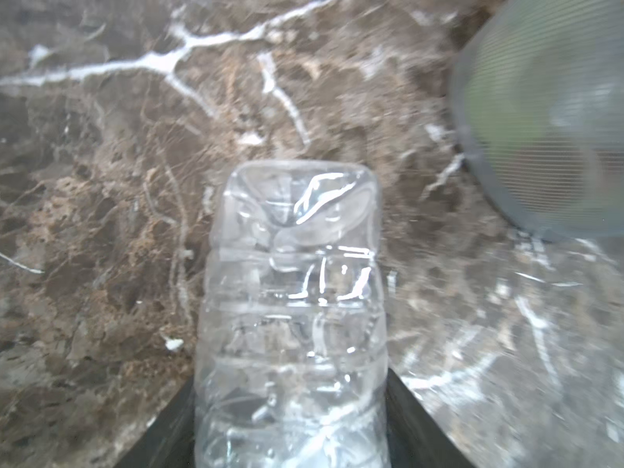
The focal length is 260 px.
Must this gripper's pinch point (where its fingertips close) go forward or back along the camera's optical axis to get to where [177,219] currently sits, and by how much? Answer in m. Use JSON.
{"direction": "forward", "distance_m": 0.041}

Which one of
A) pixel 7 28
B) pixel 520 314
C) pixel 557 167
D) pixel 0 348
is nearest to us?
pixel 0 348

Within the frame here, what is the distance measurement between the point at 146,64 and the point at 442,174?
227 mm

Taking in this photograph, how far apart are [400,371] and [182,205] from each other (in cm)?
16.1

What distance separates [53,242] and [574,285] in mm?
397

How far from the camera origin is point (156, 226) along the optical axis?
0.425ft

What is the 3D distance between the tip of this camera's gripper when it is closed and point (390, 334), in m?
0.098

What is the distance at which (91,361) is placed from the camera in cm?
10.7

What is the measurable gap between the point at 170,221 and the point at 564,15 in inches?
10.25

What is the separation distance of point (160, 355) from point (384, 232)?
0.151m

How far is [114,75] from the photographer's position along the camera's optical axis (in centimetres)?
13.8

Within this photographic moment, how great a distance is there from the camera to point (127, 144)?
0.435 feet

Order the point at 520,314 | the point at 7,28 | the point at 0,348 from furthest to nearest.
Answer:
the point at 520,314
the point at 7,28
the point at 0,348

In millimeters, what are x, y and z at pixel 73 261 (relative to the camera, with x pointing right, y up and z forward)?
(-110, -12, 112)

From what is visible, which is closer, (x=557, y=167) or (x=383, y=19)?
(x=557, y=167)

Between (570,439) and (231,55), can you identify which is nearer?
(231,55)

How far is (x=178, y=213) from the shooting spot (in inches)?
5.33

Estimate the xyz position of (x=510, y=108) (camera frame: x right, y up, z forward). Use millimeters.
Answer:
(146, 87, 205)

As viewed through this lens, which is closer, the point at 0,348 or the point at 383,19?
the point at 0,348

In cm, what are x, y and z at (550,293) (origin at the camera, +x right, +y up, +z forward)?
(21.0, -4.9, 24.9)

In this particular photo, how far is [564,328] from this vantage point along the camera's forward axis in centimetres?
24.5

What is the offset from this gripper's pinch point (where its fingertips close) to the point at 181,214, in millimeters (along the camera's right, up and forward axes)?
(-62, 61, 42)

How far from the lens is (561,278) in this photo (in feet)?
0.852

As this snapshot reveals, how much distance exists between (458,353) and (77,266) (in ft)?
0.762

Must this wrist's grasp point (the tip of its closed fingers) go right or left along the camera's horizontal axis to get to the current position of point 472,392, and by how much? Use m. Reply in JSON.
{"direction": "right", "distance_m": 0.116}

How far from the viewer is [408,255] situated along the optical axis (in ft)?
0.634

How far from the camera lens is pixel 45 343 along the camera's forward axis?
0.102 metres
